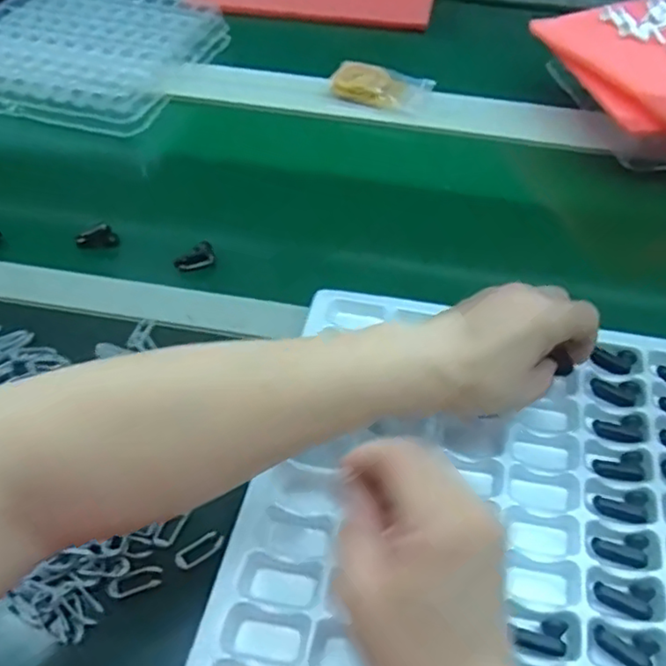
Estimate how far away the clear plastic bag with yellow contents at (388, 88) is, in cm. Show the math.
Opposite edges: (331, 76), (420, 98)
Physical size ≈ 11.0 cm
Size in the image = sqrt((420 - 331)^2 + (98 - 76)^2) = 92 px
Focal length ≈ 620 px
Distance from the camera = focal length * physical size / size in the image = 620 * 11.0 / 92 = 74.1 cm
